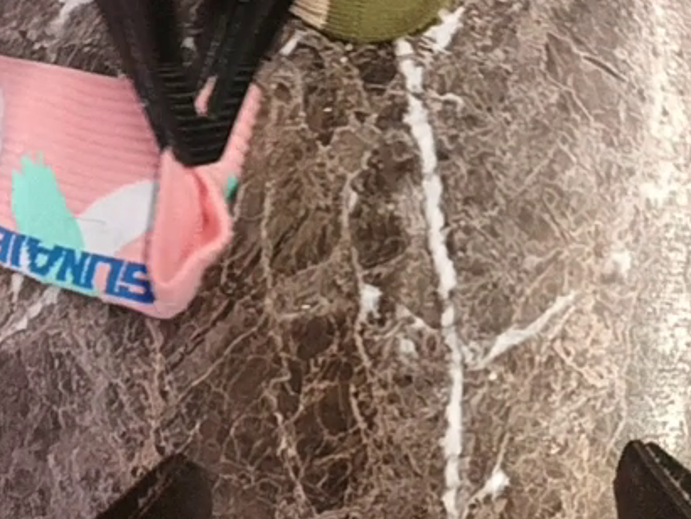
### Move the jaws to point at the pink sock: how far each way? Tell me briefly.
Move the gripper 143 mm to the left and 15 mm up.

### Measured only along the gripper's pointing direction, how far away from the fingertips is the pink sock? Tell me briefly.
Approx. 112 mm.

